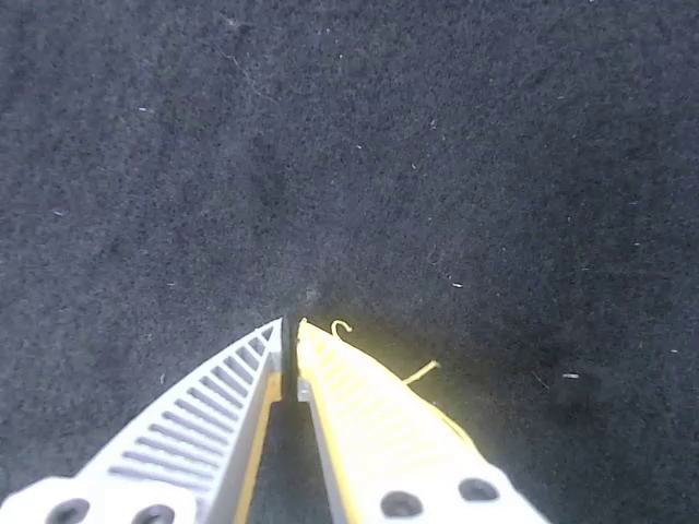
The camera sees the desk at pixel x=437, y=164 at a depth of 5.4 inches.
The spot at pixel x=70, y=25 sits 5.2 inches from the camera.
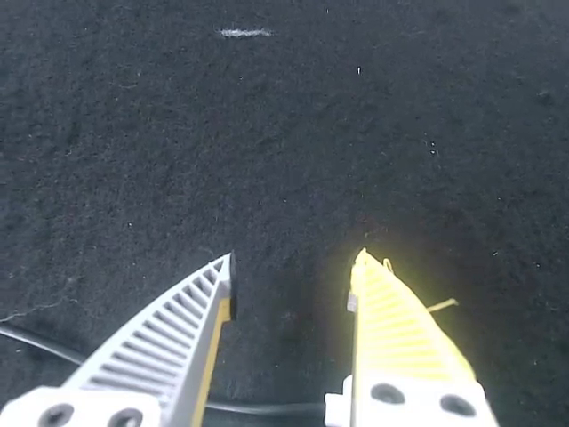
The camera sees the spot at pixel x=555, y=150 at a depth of 9.2 inches.
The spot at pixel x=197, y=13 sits 11.4 inches from the camera.
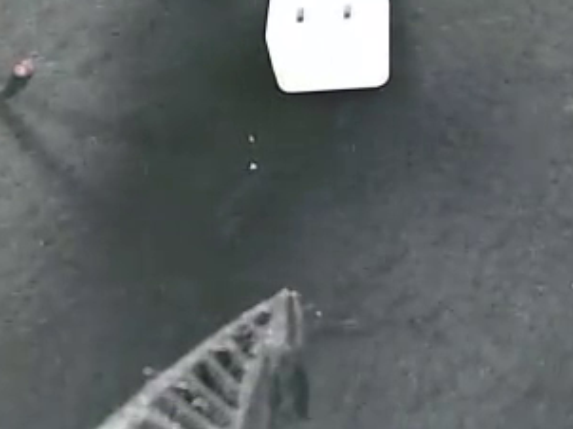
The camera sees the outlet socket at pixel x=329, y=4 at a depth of 8.6 inches.
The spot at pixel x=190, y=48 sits 9.7 inches from the camera.
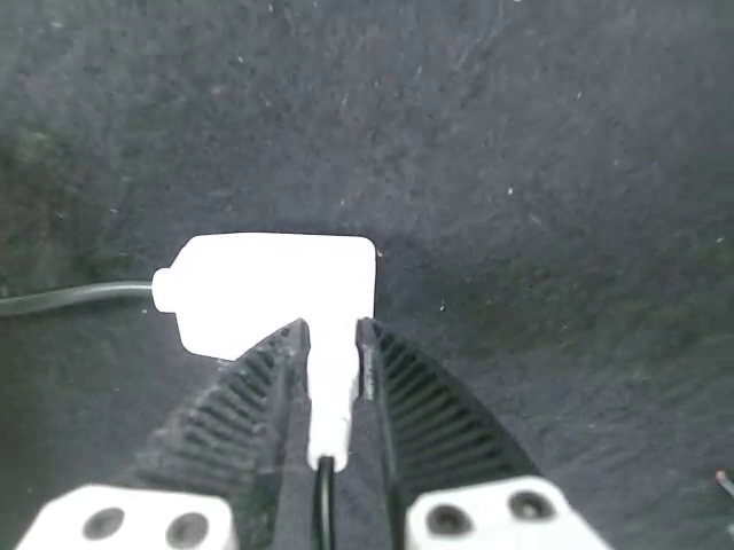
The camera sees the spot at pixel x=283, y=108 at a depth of 5.0 inches.
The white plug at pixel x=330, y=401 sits 4.7 inches from the camera.
